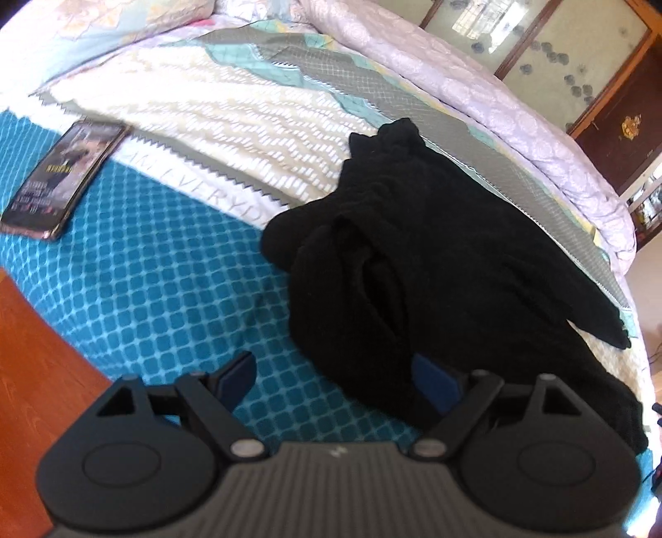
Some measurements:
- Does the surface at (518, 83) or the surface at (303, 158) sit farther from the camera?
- the surface at (518, 83)
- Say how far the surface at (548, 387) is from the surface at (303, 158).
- 34.9 cm
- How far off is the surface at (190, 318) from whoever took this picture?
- 19.9 cm
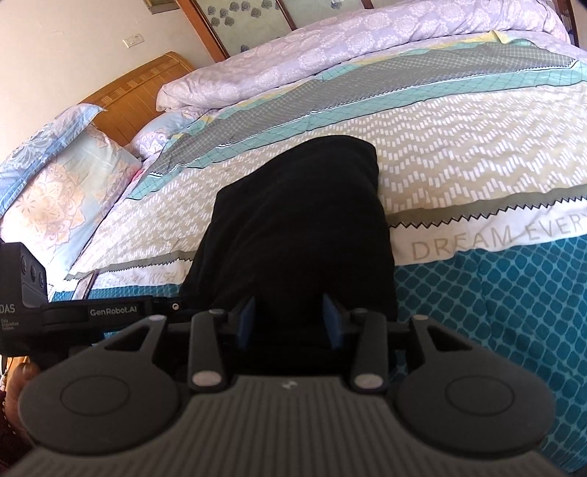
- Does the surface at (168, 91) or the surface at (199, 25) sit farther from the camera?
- the surface at (199, 25)
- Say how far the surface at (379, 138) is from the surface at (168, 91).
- 121.3 cm
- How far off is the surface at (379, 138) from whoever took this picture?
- 35.4 cm
